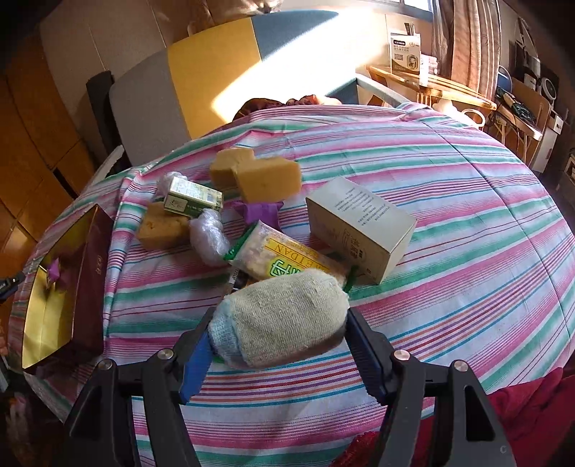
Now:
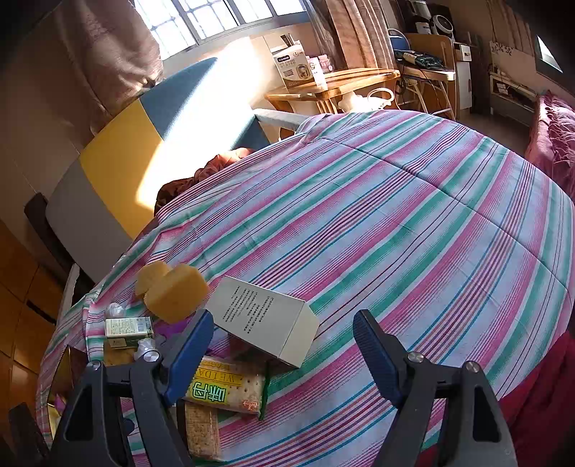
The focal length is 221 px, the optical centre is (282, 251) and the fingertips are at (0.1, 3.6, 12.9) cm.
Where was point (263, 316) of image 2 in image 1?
[379, 217]
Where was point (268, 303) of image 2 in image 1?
[384, 209]
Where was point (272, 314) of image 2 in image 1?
[388, 218]
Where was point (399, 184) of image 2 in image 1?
[480, 187]
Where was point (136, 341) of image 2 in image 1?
[199, 209]
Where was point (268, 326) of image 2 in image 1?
[384, 225]
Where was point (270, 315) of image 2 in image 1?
[385, 219]
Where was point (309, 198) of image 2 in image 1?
[407, 159]
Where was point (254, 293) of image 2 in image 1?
[370, 197]
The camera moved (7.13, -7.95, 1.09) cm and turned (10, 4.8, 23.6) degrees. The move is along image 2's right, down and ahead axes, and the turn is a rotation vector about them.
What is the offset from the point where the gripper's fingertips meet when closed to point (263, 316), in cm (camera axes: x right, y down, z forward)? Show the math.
Match in image 1: (379, 217)
Lens distortion: too large to triangulate
Depth ≈ 17.5 cm
Right of the camera ≈ -1.5 cm
Down from the camera ≈ 5.3 cm
From the fingertips = (right, down, depth) - fingertips = (-1.5, 5.3, 17.5) - (0.1, 3.6, 12.9) = (-1.6, 1.7, 4.6) cm
If I closed now, would that point be between the fingertips? no
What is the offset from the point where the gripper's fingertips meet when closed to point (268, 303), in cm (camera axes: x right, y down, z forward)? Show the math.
Match in image 1: (384, 209)
Lens distortion: too large to triangulate
Depth ≈ 18.1 cm
Right of the camera ≈ -1.2 cm
Down from the camera ≈ 4.4 cm
From the fingertips = (right, down, depth) - fingertips = (-1.2, 4.4, 18.1) - (0.1, 3.6, 12.9) = (-1.3, 0.8, 5.2) cm
If I closed now, would that point be between the fingertips? no
